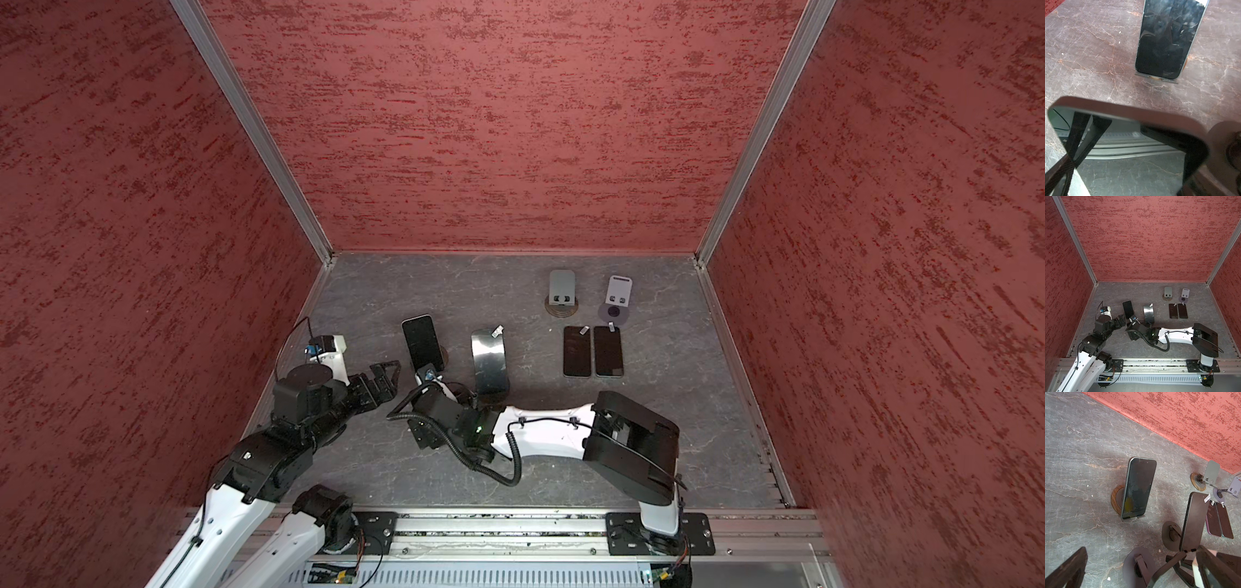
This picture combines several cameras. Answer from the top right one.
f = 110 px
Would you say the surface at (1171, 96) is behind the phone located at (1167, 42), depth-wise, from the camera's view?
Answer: yes
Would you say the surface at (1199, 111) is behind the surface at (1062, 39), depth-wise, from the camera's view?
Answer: no
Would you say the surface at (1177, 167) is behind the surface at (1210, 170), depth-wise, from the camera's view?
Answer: no
